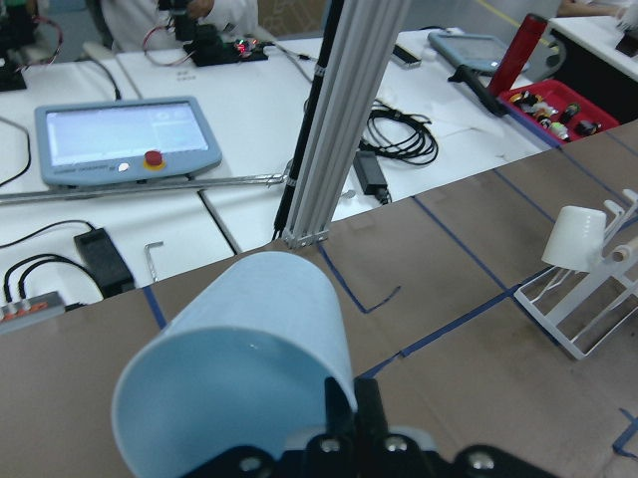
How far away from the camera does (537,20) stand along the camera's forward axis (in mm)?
1211

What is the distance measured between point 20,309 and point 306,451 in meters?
0.59

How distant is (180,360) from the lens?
0.533ft

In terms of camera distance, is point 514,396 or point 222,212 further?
point 222,212

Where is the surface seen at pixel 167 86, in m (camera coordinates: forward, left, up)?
(1.030, 0.342, 0.346)

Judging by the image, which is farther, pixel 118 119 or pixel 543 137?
pixel 543 137

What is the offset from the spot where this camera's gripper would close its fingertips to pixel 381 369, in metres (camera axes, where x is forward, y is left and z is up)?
(0.428, -0.064, -0.107)

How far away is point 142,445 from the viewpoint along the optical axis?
14.1 cm

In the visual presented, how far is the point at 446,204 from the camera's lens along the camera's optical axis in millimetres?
849

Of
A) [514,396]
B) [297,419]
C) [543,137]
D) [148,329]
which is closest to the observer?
[297,419]

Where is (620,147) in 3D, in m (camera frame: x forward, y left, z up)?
(1.162, -0.754, 0.235)

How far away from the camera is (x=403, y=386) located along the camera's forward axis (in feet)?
1.90

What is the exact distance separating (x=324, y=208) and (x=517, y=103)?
926mm

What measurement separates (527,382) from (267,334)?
1.981 ft

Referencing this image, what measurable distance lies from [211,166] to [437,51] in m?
0.96

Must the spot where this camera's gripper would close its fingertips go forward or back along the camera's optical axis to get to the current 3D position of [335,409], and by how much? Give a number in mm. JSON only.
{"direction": "back", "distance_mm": 25}

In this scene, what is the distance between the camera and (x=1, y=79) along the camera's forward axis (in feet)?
2.92

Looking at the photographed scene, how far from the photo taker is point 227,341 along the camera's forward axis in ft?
0.62

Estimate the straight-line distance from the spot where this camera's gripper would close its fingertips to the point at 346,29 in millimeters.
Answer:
399

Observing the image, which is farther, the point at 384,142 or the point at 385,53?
the point at 384,142

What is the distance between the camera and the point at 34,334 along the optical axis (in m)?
0.52

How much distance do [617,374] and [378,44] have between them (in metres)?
0.58

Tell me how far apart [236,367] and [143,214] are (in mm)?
649

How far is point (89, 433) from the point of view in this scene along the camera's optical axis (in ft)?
1.52

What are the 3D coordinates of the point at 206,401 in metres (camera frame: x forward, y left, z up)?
(0.167, 0.041, -0.058)

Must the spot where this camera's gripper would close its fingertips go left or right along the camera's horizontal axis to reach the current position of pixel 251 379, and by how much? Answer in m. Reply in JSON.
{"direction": "left", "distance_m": 0.040}

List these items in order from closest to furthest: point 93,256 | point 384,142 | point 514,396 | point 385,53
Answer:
point 385,53 → point 514,396 → point 93,256 → point 384,142
